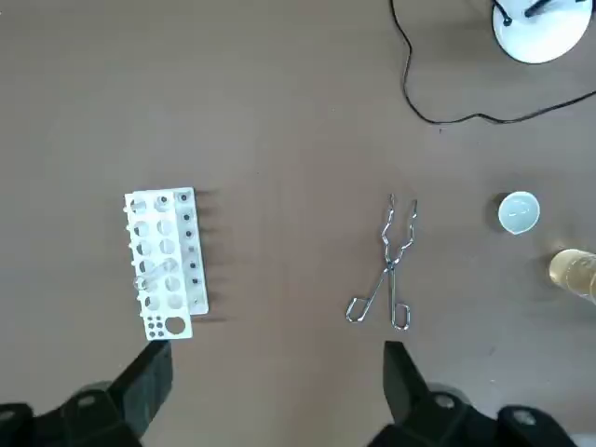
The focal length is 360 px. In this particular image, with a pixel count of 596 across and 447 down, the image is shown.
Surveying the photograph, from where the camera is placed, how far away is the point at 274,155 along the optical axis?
0.586 m

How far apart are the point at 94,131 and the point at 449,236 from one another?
609mm

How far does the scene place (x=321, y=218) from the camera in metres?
0.603

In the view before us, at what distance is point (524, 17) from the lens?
528 millimetres

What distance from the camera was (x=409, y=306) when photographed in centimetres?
62.8

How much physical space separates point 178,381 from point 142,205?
34.8 cm

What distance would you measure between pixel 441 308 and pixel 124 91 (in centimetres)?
64.0

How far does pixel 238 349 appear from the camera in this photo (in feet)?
2.125

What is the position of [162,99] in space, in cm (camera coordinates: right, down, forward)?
(-21.9, -20.6, 57.3)

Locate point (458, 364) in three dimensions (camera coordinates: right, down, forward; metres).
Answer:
(0.286, 0.245, 0.646)

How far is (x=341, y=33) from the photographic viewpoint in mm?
552

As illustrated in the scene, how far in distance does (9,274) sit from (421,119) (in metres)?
0.749

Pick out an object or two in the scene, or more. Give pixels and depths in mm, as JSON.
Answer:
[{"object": "test-tube rack", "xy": [164, 264], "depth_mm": 522}]

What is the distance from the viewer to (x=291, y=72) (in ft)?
1.847

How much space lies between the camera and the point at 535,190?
0.588m

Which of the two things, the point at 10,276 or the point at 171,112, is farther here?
the point at 10,276

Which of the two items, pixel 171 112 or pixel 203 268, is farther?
pixel 203 268

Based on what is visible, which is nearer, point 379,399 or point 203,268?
point 203,268
